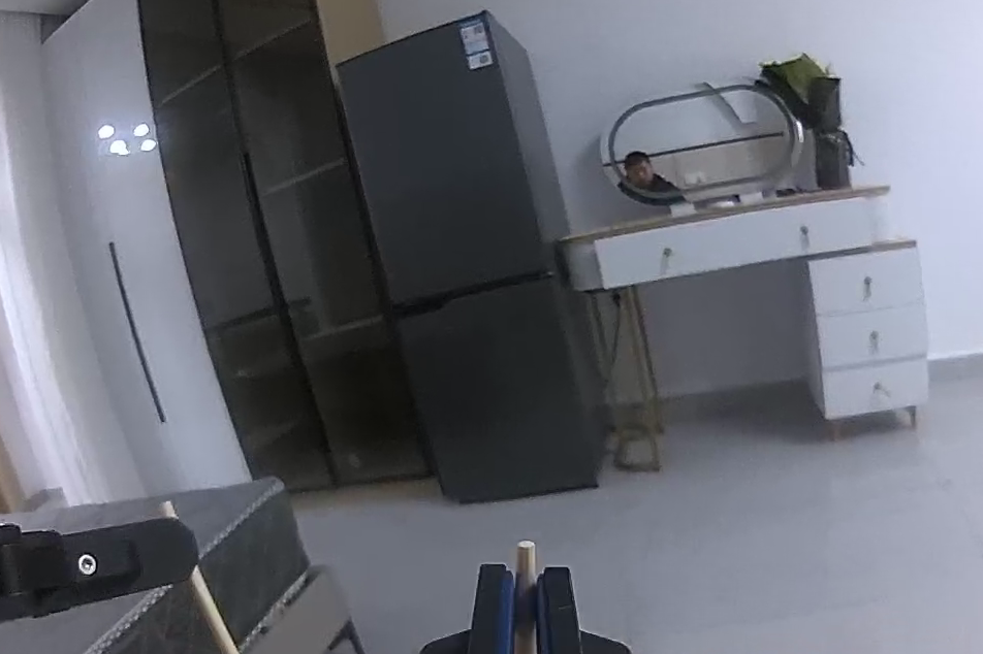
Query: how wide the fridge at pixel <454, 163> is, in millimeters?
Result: Approx. 505 mm
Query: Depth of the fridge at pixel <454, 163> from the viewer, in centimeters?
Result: Approx. 162.9 cm
